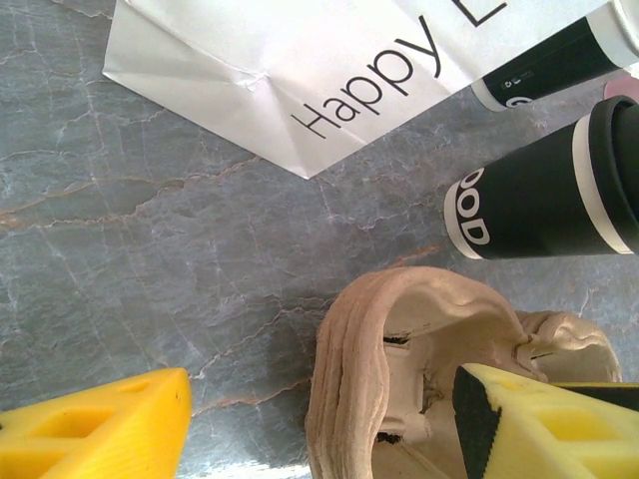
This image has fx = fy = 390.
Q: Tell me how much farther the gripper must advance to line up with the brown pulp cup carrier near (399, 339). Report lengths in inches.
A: Roughly 3.6 inches.
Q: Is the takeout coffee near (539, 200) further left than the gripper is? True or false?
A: False.
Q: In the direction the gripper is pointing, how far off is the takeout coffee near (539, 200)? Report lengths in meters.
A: Roughly 0.138 meters.
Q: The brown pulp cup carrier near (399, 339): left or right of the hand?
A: Right.
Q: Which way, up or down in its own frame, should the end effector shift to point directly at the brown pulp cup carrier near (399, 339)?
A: Down.
